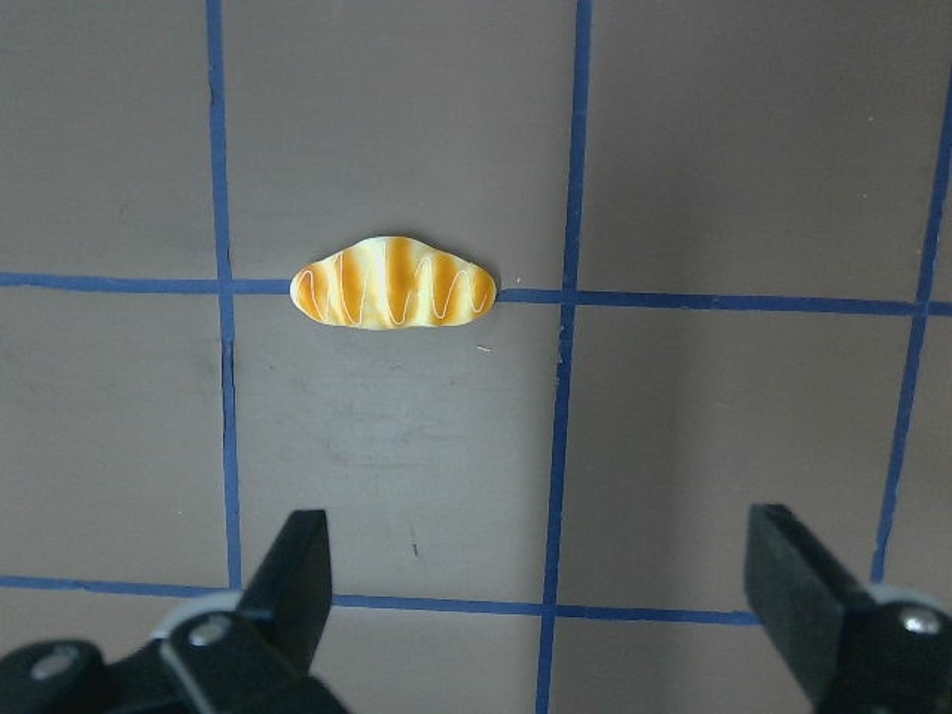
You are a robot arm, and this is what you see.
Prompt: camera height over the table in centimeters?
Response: 48.2

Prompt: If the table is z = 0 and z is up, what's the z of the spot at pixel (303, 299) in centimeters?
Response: 1.9

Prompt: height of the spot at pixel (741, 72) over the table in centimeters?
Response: 0.0

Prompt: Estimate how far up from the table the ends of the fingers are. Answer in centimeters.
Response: 33.3

